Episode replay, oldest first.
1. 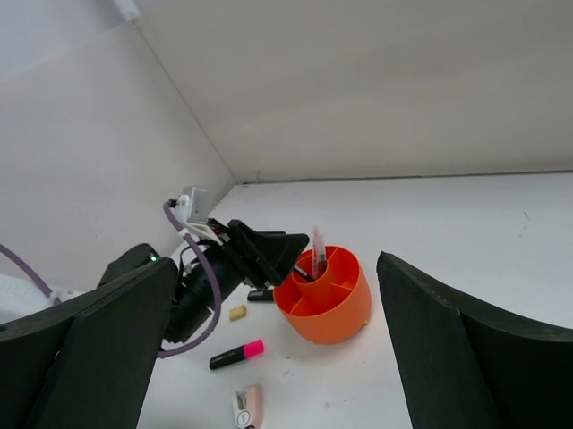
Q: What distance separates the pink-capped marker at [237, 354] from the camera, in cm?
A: Depth: 61.7 centimetres.
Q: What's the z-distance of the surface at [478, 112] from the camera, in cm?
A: Roughly 67.4 centimetres from the viewpoint.
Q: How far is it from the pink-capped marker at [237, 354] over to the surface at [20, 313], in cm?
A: Somewhere around 34.3 centimetres.
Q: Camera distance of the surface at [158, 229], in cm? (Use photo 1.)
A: The depth is 101.6 centimetres.
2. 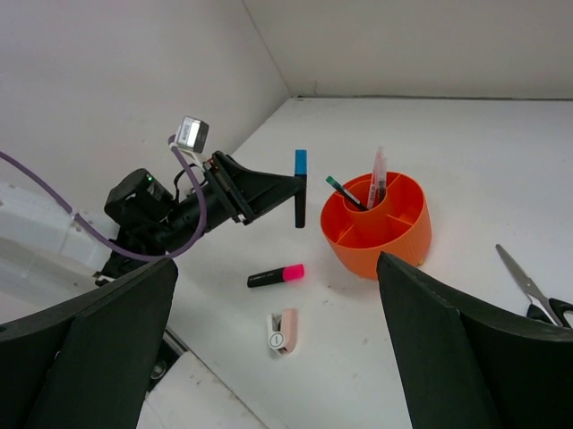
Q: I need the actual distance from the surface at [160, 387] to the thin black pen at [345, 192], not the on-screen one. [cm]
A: It's about 42.0 centimetres.
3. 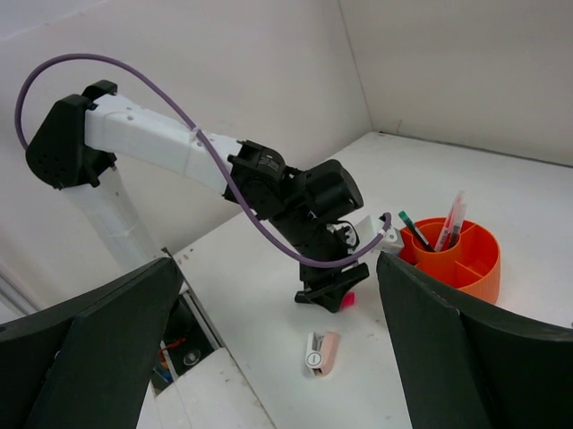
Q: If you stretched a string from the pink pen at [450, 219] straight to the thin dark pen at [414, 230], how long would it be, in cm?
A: Straight line: 4.9 centimetres.
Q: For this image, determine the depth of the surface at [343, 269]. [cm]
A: Roughly 50.2 centimetres from the viewpoint.
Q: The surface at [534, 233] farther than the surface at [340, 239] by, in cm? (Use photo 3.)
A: 9.9 centimetres behind.
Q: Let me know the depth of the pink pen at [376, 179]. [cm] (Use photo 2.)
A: 47.1 centimetres.
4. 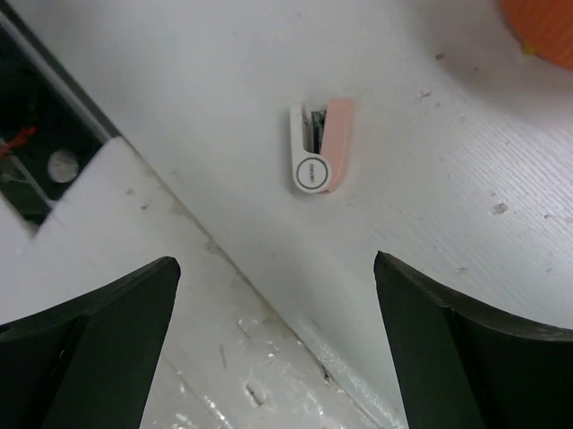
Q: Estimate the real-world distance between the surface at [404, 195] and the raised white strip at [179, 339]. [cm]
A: They're about 20.3 centimetres apart.
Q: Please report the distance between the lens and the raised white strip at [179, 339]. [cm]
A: I'd estimate 27.8 centimetres.
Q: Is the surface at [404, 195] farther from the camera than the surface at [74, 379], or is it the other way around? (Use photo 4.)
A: the surface at [404, 195]
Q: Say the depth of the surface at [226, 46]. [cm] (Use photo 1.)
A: It's 86.6 centimetres away.
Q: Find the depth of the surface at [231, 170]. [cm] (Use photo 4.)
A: 27.2 centimetres, roughly.
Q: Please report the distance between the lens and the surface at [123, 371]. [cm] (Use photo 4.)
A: That's 10.0 centimetres.
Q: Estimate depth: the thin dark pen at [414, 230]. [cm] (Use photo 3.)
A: Estimated at 48.0 centimetres.
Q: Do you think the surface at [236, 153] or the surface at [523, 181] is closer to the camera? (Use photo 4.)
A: Should be the surface at [523, 181].
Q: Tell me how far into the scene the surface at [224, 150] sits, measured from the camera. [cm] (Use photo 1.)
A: It's roughly 115.1 centimetres from the lens.
